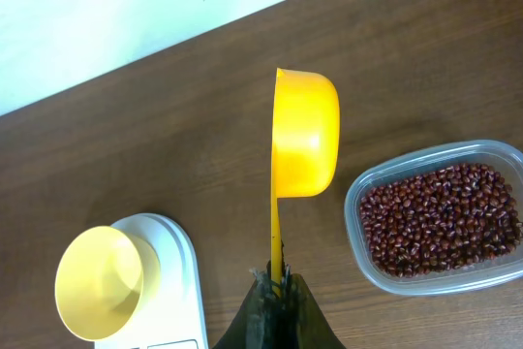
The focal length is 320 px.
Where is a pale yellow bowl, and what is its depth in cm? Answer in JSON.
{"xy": [107, 277], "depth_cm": 38.6}
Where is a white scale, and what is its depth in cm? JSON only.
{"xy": [166, 326], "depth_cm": 37.1}
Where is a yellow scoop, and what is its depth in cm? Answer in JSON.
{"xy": [305, 112], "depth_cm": 11.1}
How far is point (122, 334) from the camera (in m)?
0.385
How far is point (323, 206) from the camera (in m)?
0.373
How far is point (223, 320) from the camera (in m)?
0.378
